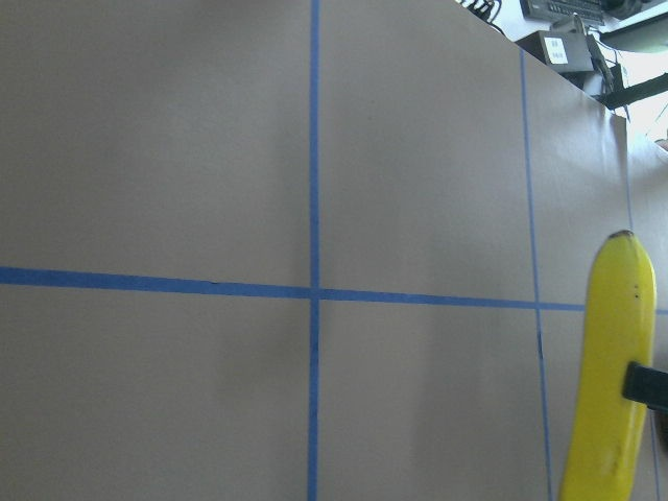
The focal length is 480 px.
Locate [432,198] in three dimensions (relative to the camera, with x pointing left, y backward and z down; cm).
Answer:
(-11.4, -56.3, -6.2)

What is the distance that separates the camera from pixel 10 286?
11.13 inches

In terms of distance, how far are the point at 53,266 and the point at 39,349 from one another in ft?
0.165

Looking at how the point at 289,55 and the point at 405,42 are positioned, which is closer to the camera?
the point at 289,55

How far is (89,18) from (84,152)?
0.097m

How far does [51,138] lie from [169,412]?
197 millimetres

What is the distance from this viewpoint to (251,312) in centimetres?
38.6

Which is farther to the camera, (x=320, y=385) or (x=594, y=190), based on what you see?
(x=594, y=190)

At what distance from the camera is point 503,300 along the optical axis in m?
0.631

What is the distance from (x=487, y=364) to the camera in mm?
595

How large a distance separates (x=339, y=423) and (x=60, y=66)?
0.349m

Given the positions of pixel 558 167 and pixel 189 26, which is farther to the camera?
pixel 558 167

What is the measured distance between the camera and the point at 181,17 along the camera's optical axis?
38.0 cm

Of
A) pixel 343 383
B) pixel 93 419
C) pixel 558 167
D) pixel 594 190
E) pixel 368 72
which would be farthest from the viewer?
pixel 594 190

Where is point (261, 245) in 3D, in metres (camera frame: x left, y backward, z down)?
(0.060, -0.401, -0.006)

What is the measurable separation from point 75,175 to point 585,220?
30.39 inches

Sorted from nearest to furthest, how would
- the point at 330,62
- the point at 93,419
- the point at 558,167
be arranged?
the point at 93,419 < the point at 330,62 < the point at 558,167

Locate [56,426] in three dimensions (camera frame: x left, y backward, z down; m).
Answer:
(0.166, -0.289, 0.104)

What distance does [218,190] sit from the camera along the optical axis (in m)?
0.382

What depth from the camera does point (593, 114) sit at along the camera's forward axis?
882 mm

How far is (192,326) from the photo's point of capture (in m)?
0.353

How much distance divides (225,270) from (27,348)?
0.459 ft

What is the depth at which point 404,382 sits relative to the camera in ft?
1.615
